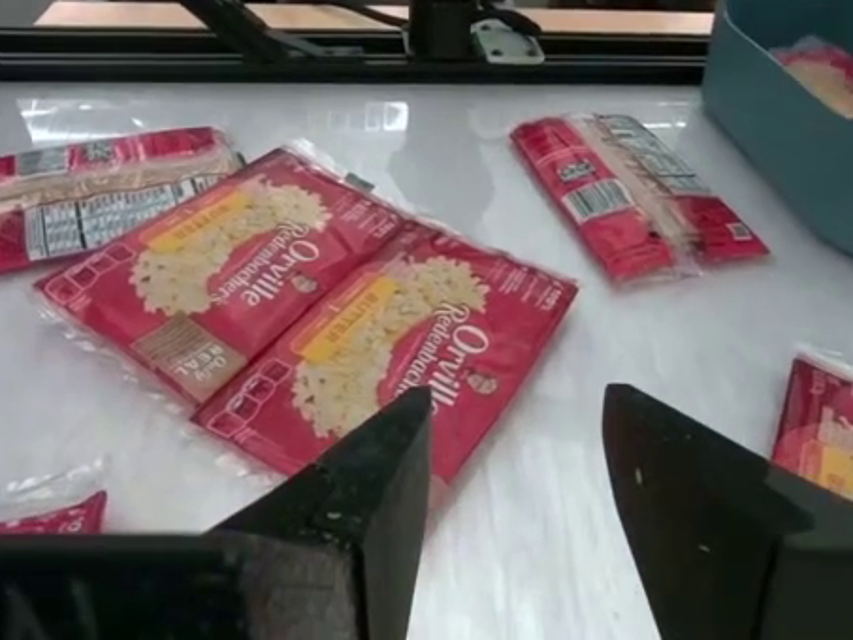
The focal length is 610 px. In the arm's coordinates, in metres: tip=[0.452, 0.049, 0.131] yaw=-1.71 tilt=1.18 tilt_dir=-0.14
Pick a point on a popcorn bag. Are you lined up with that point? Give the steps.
Popcorn bag: at (8, 213)
Spot straight below the gripper: below the picture
Error right in the picture ≈ -0.247 m
Error up in the picture ≈ 0.200 m
Picture right, in the arm's axes = (cos(yaw), sin(yaw)) = (cos(-1.71), sin(-1.71)) = (-0.139, -0.990)
Picture up, in the arm's axes = (-sin(yaw), cos(yaw)) = (0.990, -0.139)
Move = error right × picture right + error up × picture up = -0.247 × (-0.139, -0.990) + 0.200 × (0.990, -0.139) = (0.232, 0.217) m
Target = tip + move = (0.452, 0.049) + (0.232, 0.217) = (0.684, 0.266) m
Length of the move = √(0.232² + 0.217²) = 0.318 m
Lined up (within 0.02 m)? 0.318 ≥ 0.02, so no
